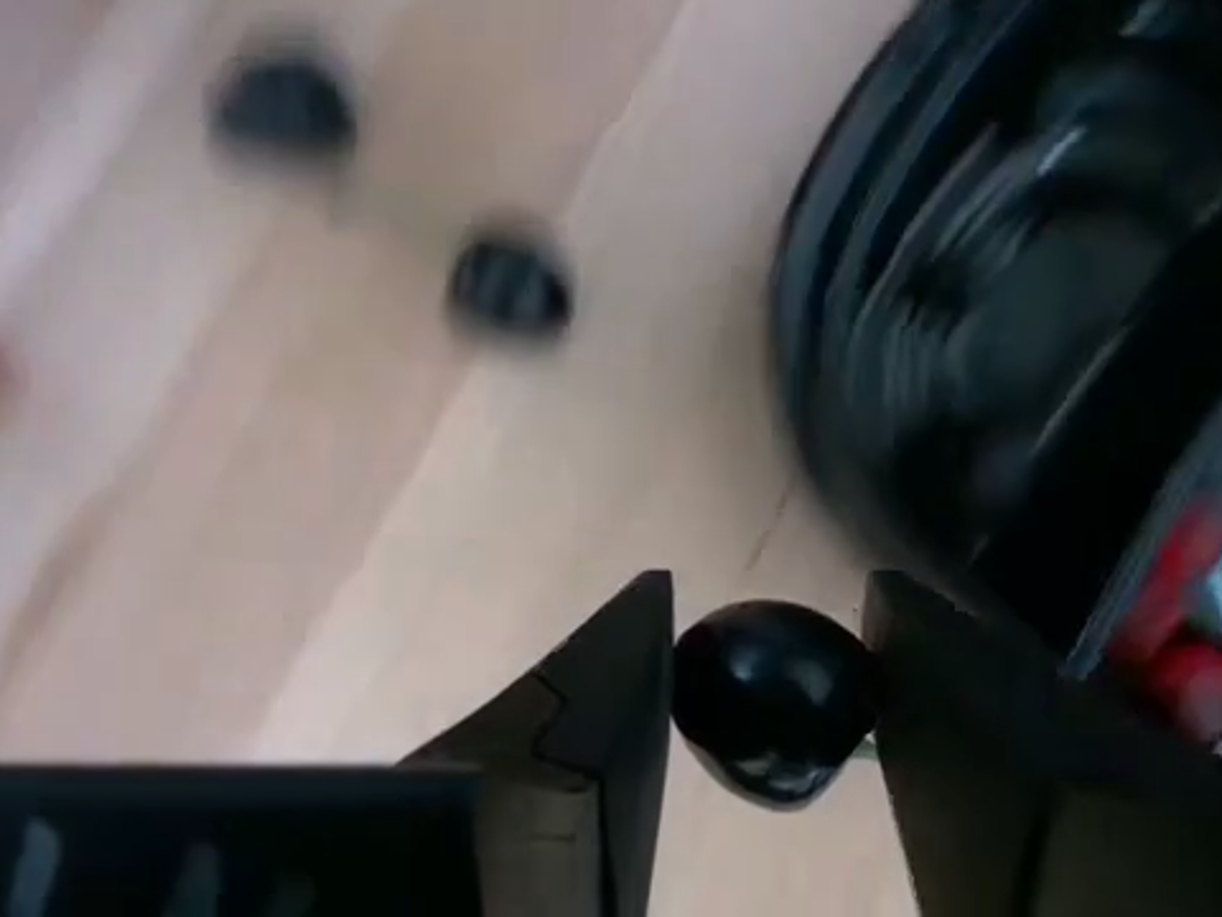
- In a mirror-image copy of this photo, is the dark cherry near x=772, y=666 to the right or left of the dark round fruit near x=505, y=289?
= left
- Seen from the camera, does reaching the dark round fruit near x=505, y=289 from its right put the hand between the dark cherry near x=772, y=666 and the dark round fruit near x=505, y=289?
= yes
